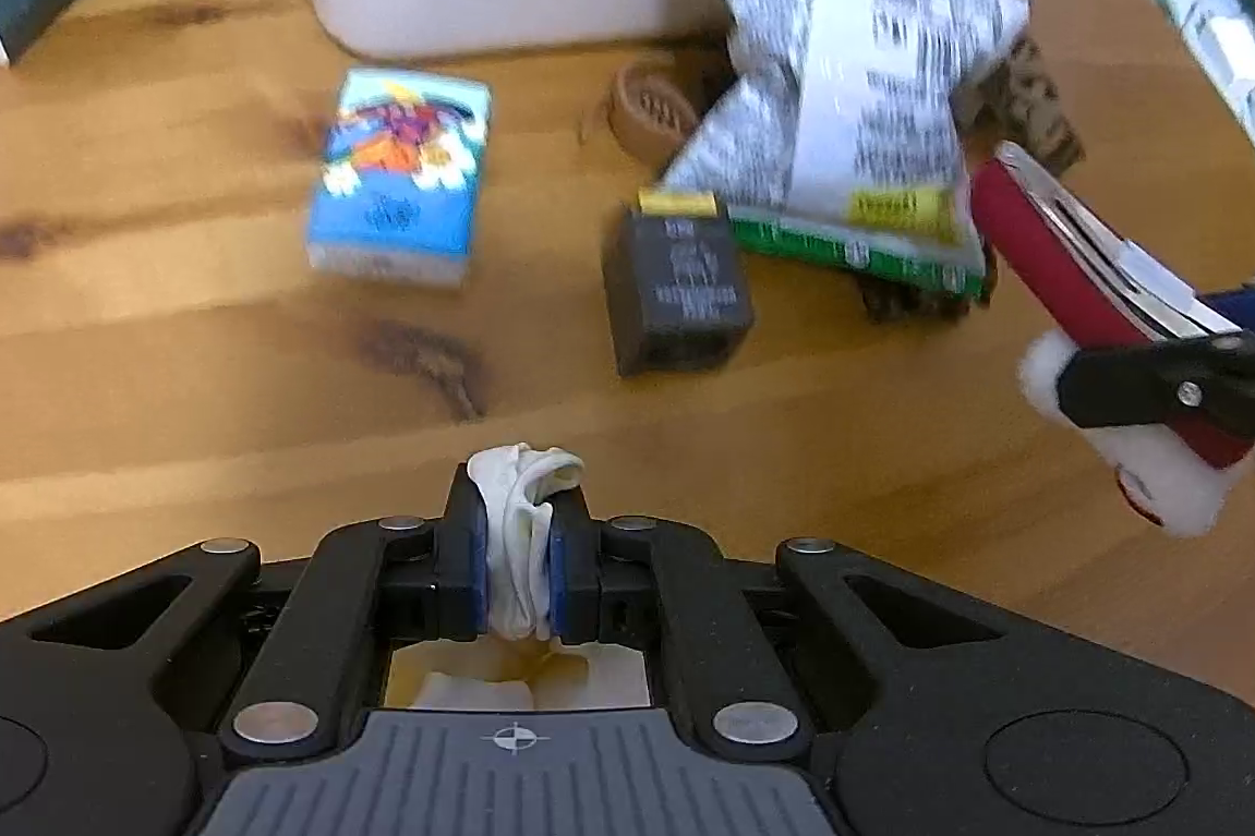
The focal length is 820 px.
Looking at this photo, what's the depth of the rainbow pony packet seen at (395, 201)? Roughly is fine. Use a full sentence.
The distance between the lens and the rainbow pony packet seen at (395, 201) is 24 centimetres.
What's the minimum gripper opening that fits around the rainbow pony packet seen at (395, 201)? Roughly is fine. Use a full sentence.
A grasp on the rainbow pony packet seen at (395, 201) requires a jaw opening of about 5 centimetres.
